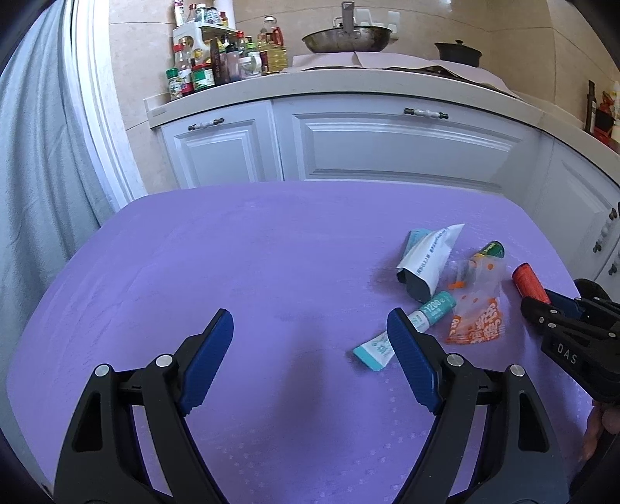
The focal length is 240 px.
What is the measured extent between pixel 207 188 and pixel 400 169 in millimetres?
487

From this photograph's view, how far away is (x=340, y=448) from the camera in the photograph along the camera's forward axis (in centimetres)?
10.3

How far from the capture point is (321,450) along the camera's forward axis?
10.3 centimetres

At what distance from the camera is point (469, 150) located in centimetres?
50.9

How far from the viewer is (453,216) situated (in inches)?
10.30

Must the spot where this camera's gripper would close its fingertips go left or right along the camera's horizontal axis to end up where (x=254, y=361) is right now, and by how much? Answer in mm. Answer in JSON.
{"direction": "left", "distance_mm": 40}

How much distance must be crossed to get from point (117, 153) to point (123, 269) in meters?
0.47

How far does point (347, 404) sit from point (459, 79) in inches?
28.06

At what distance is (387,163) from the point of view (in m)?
0.59

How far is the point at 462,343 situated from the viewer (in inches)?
5.58

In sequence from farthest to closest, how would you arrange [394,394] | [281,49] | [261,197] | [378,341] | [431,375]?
[281,49]
[261,197]
[378,341]
[394,394]
[431,375]

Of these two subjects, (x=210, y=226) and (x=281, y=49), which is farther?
(x=281, y=49)

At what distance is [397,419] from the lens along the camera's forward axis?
0.11 m

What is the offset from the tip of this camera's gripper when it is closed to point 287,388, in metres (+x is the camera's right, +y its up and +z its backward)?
(-0.015, -0.054, -0.006)

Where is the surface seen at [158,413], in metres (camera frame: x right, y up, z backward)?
(-0.042, -0.044, -0.044)

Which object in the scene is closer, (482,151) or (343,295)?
(343,295)

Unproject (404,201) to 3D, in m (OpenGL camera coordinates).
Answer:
(0.122, 0.064, -0.291)

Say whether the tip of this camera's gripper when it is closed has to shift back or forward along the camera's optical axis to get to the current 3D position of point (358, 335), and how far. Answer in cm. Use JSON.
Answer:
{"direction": "forward", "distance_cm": 3.2}

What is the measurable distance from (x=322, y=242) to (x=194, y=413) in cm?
19.4

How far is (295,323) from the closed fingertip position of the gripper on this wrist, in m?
0.05

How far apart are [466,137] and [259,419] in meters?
0.71

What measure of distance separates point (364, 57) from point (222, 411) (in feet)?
2.51

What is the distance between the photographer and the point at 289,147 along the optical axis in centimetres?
60.8

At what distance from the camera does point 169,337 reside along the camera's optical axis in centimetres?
16.7

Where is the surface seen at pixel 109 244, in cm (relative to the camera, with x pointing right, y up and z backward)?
(-32.7, 1.0, -28.6)

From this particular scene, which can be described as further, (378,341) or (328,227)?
(328,227)

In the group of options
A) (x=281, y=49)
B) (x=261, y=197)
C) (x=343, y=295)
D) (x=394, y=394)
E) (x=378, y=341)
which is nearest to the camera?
(x=394, y=394)
